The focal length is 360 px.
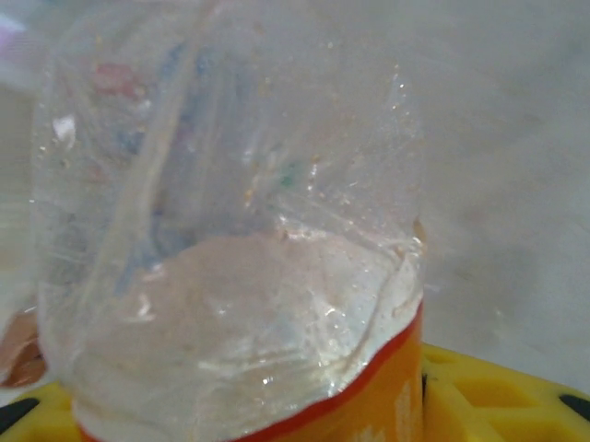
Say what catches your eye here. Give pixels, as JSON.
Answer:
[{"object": "clear bottle", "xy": [230, 231]}]

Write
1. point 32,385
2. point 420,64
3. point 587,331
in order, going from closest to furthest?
point 587,331
point 420,64
point 32,385

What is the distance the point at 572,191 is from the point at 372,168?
0.378ft

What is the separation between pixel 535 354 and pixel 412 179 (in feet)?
0.418

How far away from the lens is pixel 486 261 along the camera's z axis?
22.3 cm

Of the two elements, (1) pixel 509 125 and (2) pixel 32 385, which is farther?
(2) pixel 32 385

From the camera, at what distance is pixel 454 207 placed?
23.5cm

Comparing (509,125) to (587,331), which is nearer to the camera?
(587,331)

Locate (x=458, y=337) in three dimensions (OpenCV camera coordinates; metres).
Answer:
(0.106, 0.073, 0.226)

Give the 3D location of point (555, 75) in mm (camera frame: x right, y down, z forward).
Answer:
(158, -88, 215)

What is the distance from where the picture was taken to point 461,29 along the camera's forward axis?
244mm

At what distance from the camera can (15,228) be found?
0.408 metres

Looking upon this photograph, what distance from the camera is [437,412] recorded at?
58mm

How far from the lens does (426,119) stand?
25.0 centimetres

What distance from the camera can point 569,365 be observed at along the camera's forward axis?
0.649ft

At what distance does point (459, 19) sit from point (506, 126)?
0.083 meters

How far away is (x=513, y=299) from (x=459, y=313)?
1.23 inches

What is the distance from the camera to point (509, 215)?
0.719 ft
